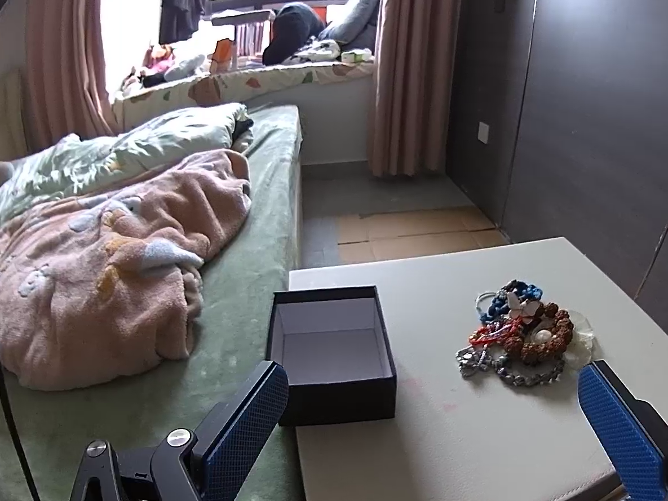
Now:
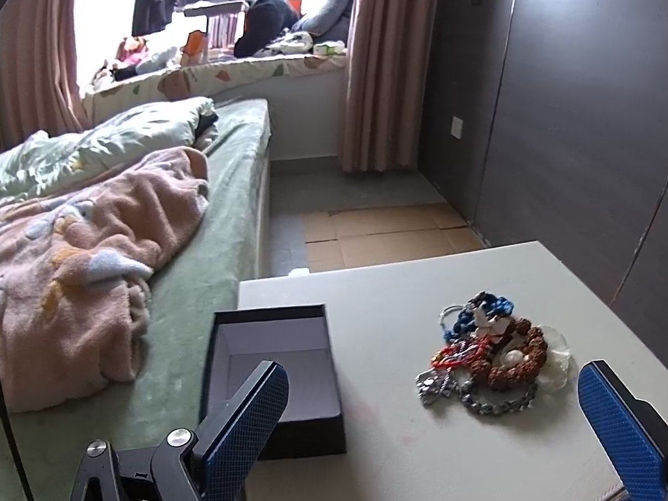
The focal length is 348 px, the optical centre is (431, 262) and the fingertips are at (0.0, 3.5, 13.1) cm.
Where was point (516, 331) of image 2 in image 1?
[544, 314]
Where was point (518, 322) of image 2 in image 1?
[547, 306]
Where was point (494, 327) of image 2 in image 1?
[525, 309]
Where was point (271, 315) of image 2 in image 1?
[326, 295]
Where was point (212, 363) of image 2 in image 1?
[272, 338]
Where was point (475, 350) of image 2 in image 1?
[509, 329]
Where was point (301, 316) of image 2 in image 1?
[354, 296]
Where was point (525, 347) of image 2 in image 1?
[553, 328]
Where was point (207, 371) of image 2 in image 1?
[268, 344]
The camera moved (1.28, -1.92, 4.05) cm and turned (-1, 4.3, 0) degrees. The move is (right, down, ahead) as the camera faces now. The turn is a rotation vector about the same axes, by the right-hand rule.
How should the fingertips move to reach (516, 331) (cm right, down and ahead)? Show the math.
Match in image 1: (544, 314)
Lens distortion: small
Corrected for the turn = (544, 314) rotated by (1, -4.3, 0) degrees = (516, 307)
Disparity in y = 307 − 331 = -24 px
Pixels from centre = 307 − 262 = 45 px
Depth = (focal length × move down − pixels from centre × move ahead) ÷ disparity = (348 × (-1.92) − 45 × 4.05) ÷ (-24) = (-668.16 − 182.25) ÷ (-24) = -850.41 ÷ (-24) = 35.4 cm
Right of the camera ≈ 8.9 cm
Down from the camera ≈ 7.3 cm
From the fingertips = (right, down, depth) − fingertips = (8.9, 7.3, 35.4) − (0.0, 3.5, 13.1) = (8.9, 3.8, 22.3) cm
Would closing now pinch that exact spot? no
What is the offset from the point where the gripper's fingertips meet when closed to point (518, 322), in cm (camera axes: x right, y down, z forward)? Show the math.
Match in image 1: (547, 306)
Lens distortion: small
Corrected for the turn = (547, 306) rotated by (1, -4.3, 0) degrees = (518, 299)
Disparity in y = 299 − 322 = -23 px
Pixels from centre = 299 − 262 = 37 px
Depth = (focal length × move down − pixels from centre × move ahead) ÷ disparity = (348 × (-1.92) − 37 × 4.05) ÷ (-23) = (-668.16 − 149.85) ÷ (-23) = -818.01 ÷ (-23) = 35.6 cm
Right of the camera ≈ 9.2 cm
Down from the camera ≈ 6.4 cm
From the fingertips = (right, down, depth) − fingertips = (9.2, 6.4, 35.6) − (0.0, 3.5, 13.1) = (9.2, 2.9, 22.5) cm
Would closing now pinch that exact spot? no
